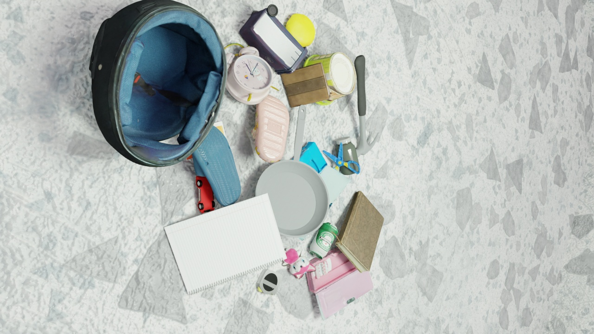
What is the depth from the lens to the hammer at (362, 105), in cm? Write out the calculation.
Opposite edges: (363, 55), (365, 154)
Real size parallel to the image plane: about 29.7 cm
Apparent size = sqrt((365 - 363)^2 + (154 - 55)^2) = 99 px
Focal length: about 430 px
Depth = focal length * real size / apparent size = 430 * 29.7 / 99 = 129.0 cm
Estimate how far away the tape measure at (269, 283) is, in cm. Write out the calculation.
Opposite edges: (272, 271), (264, 293)
Real size parallel to the image plane: about 6.4 cm
Apparent size = sqrt((272 - 264)^2 + (293 - 271)^2) = 23 px
Depth = focal length * real size / apparent size = 430 * 6.4 / 23 = 119.7 cm
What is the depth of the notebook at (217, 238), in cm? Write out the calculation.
Opposite edges: (175, 262), (278, 227)
Real size parallel to the image plane: about 25.4 cm
Apparent size = sqrt((278 - 175)^2 + (262 - 227)^2) = 109 px
Depth = focal length * real size / apparent size = 430 * 25.4 / 109 = 100.2 cm
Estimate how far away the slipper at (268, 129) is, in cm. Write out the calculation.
Opposite edges: (274, 97), (265, 161)
Real size parallel to the image plane: about 16.4 cm
Apparent size = sqrt((274 - 265)^2 + (161 - 97)^2) = 65 px
Depth = focal length * real size / apparent size = 430 * 16.4 / 65 = 108.5 cm
